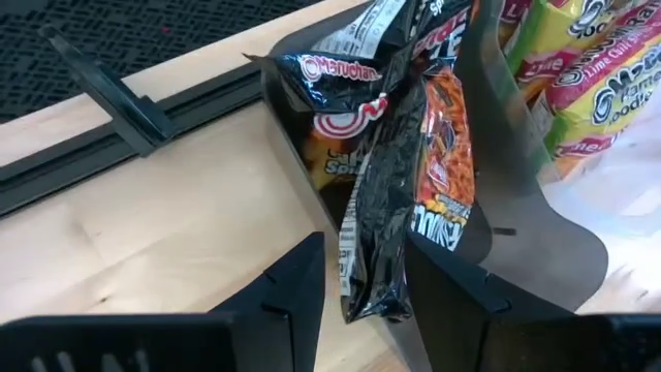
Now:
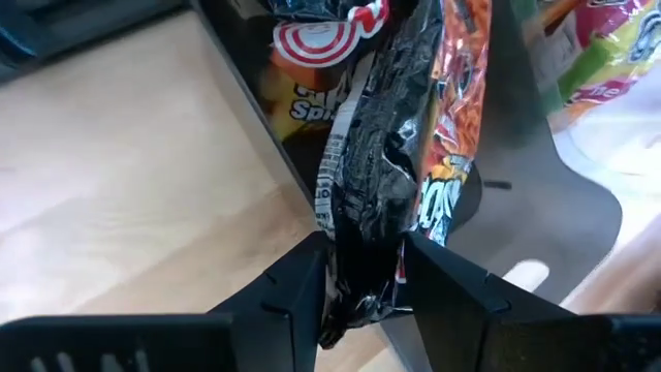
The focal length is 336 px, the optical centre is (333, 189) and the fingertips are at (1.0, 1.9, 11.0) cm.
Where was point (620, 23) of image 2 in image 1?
[575, 97]
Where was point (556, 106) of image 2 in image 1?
[545, 160]
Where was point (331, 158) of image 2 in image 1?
[352, 200]
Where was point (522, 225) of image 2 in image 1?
[527, 268]
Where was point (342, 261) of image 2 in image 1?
[357, 272]
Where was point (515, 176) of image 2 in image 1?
[519, 223]
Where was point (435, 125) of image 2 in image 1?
[425, 167]
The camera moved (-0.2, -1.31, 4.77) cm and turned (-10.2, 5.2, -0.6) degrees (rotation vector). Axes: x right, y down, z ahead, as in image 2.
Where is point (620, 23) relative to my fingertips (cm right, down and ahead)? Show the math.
Match in image 1: (575, 97)
Lens distortion: small
Corrected for the turn = (575, 97) rotated by (10.2, -5.2, 0.6) degrees = (546, 39)
Parallax in x = 546 − 620 = -74 px
Pixels from centre = 546 − 333 = 213 px
Depth = (focal length × move right − pixels from centre × move ahead) / parallax = (336 × (-0.2) − 213 × 4.77) / (-74) = (-67.2 − 1016.01) / (-74) = -1083.21 / (-74) = 14.6 cm
Right of the camera ≈ 12.6 cm
Down from the camera ≈ -7.3 cm
From the fingertips = (right, down, depth) − fingertips = (12.6, -7.3, 14.6) − (1.0, 1.9, 11.0) = (11.6, -9.2, 3.6) cm
Is that point where the fingertips would close? no
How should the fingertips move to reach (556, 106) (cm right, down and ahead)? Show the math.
Match in image 1: (545, 160)
Lens distortion: small
Corrected for the turn = (545, 160) rotated by (10.2, -5.2, 0.6) degrees = (511, 103)
Parallax in x = 511 − 556 = -45 px
Pixels from centre = 511 − 333 = 178 px
Depth = (focal length × move right − pixels from centre × move ahead) / parallax = (336 × (-0.2) − 178 × 4.77) / (-45) = (-67.2 − 849.06) / (-45) = -916.26 / (-45) = 20.4 cm
Right of the camera ≈ 13.7 cm
Down from the camera ≈ -5.1 cm
From the fingertips = (right, down, depth) − fingertips = (13.7, -5.1, 20.4) − (1.0, 1.9, 11.0) = (12.7, -7.0, 9.4) cm
Is that point where the fingertips would close? no
